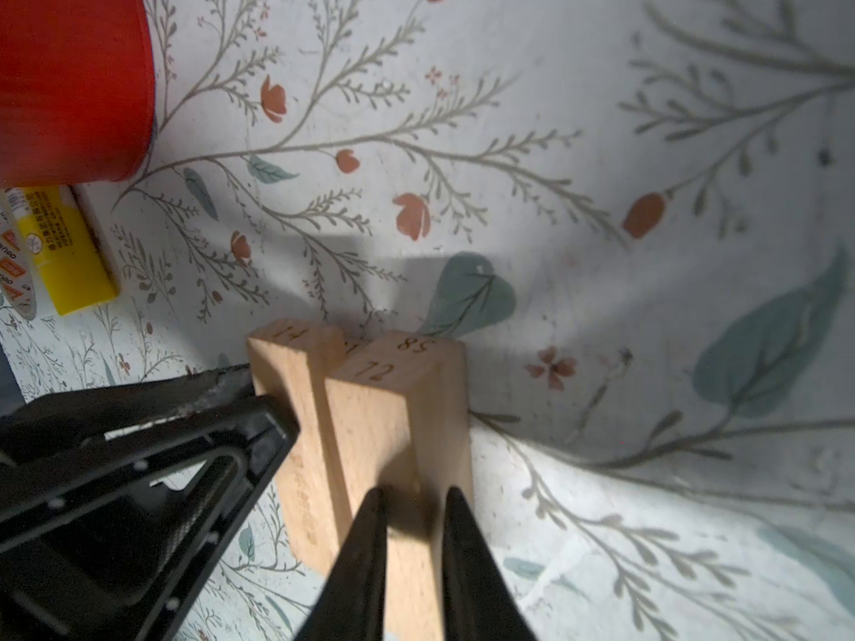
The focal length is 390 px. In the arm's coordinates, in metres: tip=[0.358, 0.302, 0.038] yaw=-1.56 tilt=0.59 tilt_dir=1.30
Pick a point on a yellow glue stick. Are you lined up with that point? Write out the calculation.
Yellow glue stick: pixel (50, 220)
Spot straight below the gripper: (410, 509)
Offset right in the image ≈ -0.218 m
Offset up in the image ≈ 0.047 m
Image right, in the arm's axes = (cos(yaw), sin(yaw)) = (cos(-1.56), sin(-1.56)) = (0.011, -1.000)
Image up, in the arm's axes = (-sin(yaw), cos(yaw)) = (1.000, 0.011)
Move = offset right × image right + offset up × image up = -0.218 × (0.011, -1.000) + 0.047 × (1.000, 0.011) = (0.045, 0.219) m
Goal = tip + move = (0.358, 0.302) + (0.045, 0.219) = (0.403, 0.521) m
Length of the move = √(0.045² + 0.219²) = 0.224 m
Lined up (within 0.02 m)? 0.224 ≥ 0.02, so no
